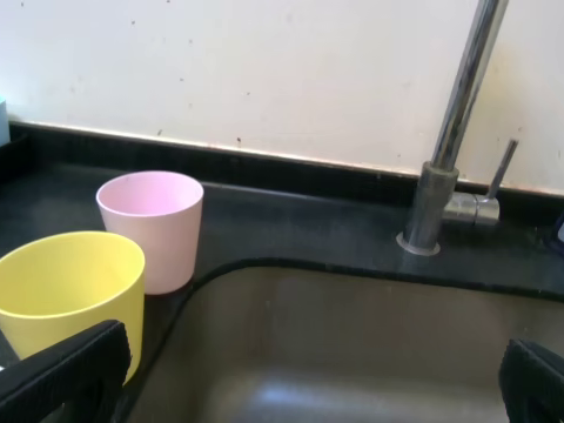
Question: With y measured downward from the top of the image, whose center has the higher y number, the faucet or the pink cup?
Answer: the pink cup

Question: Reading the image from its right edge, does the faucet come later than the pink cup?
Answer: no

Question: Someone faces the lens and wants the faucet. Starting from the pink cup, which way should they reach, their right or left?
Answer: left

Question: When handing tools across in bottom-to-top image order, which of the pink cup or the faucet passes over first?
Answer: the pink cup

